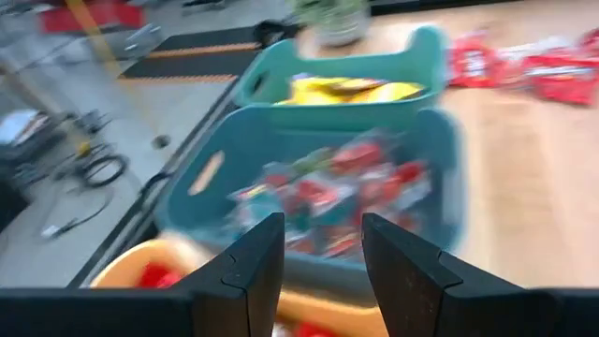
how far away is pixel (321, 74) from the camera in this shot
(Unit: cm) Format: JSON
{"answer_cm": 39.4}

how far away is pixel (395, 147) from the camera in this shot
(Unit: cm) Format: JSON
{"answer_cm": 25.7}

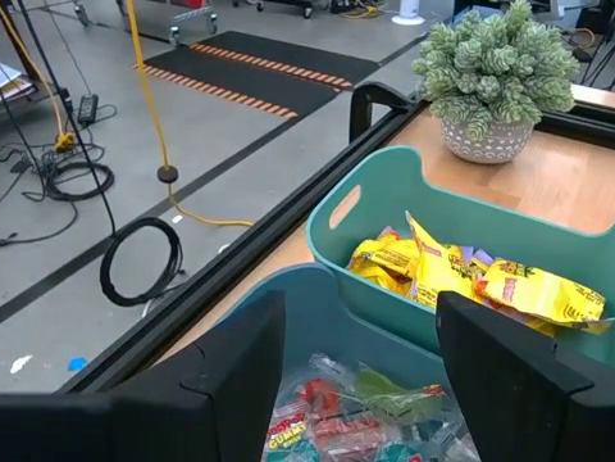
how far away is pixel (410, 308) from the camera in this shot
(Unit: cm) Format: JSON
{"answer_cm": 20.6}

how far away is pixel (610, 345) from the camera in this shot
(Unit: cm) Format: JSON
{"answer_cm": 24.7}

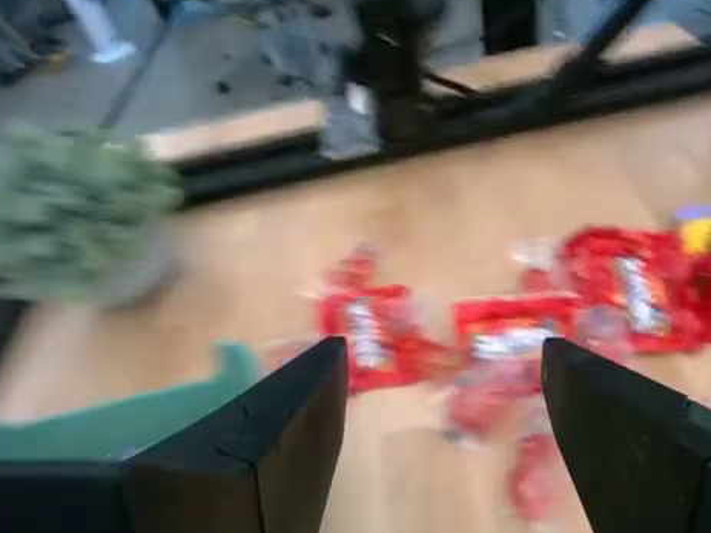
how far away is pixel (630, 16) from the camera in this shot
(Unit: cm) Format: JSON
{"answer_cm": 40.8}

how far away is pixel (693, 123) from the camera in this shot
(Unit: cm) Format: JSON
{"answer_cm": 43.2}

